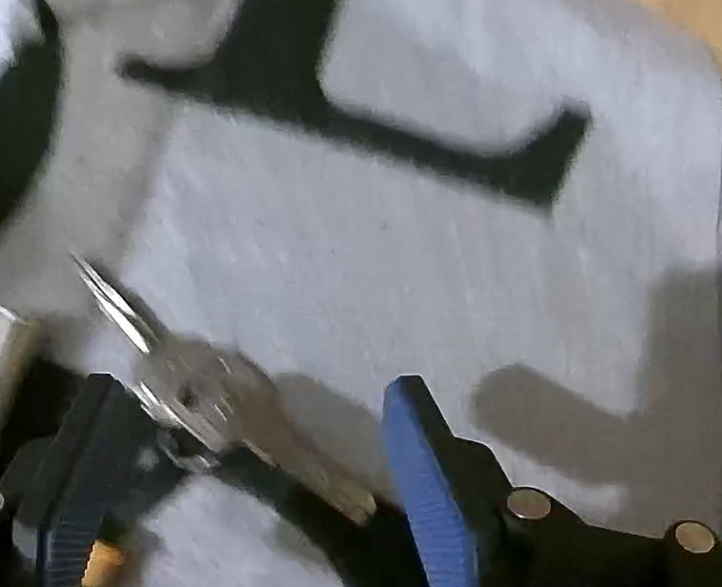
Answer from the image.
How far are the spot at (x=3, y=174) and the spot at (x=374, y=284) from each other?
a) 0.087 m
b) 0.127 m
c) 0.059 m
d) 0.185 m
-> b
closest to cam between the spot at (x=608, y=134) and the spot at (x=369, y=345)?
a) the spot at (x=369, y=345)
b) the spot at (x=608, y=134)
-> a
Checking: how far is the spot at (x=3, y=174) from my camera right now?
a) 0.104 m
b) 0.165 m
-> b
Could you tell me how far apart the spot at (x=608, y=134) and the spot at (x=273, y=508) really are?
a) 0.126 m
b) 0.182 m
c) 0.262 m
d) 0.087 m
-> b
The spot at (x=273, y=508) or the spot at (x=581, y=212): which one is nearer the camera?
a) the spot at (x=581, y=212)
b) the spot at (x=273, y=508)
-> b
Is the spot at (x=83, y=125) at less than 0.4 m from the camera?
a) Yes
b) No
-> a
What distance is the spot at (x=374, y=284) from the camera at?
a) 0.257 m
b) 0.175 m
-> b
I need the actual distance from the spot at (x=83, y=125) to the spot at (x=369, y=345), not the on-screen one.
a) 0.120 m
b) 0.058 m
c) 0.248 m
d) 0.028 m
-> a
